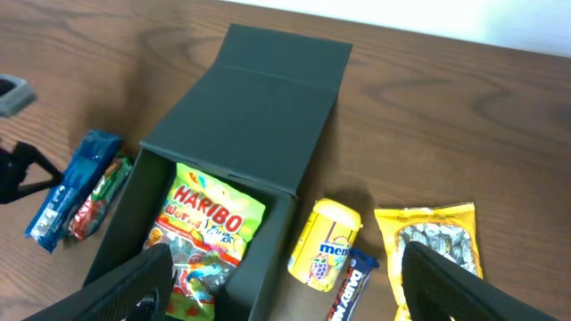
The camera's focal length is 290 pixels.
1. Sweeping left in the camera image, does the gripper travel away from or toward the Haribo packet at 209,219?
toward
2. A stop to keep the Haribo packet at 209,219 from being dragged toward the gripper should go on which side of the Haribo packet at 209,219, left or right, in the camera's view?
right
